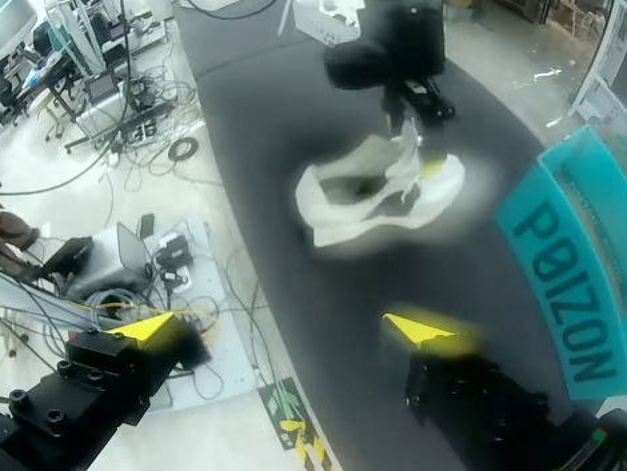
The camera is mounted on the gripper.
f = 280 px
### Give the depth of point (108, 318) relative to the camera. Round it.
Close to 85 cm.

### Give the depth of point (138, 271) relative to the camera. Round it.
Close to 99 cm.

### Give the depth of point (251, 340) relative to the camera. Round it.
Close to 104 cm.

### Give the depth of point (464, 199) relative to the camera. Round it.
Close to 44 cm.

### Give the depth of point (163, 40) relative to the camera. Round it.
Close to 231 cm.

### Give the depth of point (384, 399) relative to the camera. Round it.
Close to 33 cm.

